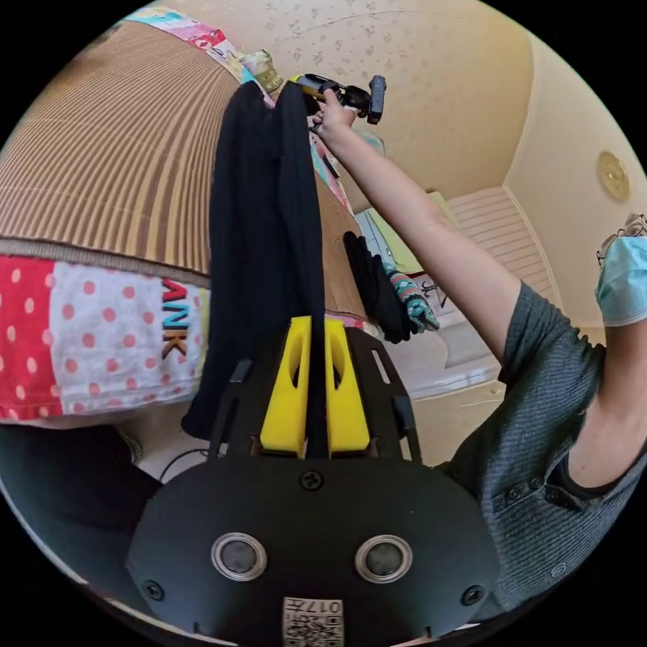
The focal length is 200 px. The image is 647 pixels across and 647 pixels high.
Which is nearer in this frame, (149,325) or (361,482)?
(361,482)

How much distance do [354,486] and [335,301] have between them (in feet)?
1.405

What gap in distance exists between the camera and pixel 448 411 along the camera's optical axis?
4.062ft

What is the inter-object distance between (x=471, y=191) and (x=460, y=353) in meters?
2.167

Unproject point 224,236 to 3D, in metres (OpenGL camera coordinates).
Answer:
(-0.099, 0.088, -0.177)

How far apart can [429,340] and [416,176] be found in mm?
1942

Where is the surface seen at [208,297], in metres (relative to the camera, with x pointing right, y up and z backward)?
(-0.101, 0.023, -0.159)

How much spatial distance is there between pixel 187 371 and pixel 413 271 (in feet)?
7.322

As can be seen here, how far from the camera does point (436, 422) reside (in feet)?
3.852

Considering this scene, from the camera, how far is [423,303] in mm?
860

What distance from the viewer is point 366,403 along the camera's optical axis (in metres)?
0.074

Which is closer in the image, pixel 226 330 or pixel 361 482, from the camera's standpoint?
pixel 361 482

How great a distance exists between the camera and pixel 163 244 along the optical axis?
0.123m

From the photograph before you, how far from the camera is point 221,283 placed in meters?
0.167

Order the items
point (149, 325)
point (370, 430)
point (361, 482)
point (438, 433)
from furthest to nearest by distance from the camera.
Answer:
point (438, 433) → point (149, 325) → point (370, 430) → point (361, 482)

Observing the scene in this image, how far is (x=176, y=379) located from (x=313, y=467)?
144 millimetres

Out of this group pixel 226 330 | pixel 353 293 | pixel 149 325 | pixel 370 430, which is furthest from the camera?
pixel 353 293

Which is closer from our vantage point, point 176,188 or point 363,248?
point 176,188

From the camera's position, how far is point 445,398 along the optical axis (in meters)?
1.462

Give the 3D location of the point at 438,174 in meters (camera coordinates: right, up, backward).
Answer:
(1.289, 1.661, -1.679)

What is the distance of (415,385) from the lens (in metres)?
2.421

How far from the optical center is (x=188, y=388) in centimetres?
14.9

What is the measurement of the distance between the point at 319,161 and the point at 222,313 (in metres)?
1.300
